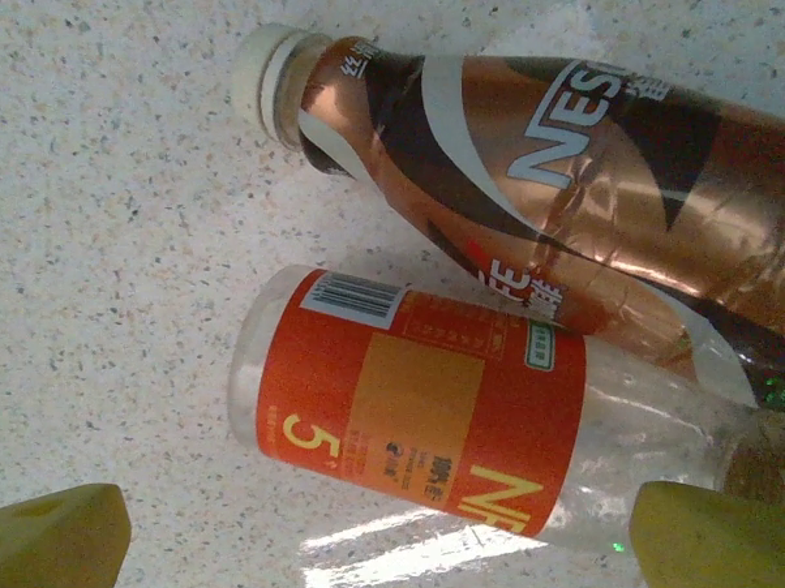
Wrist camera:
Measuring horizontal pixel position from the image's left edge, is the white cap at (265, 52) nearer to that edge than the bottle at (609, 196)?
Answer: Yes.
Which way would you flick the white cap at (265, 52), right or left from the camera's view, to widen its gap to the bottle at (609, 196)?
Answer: Left.
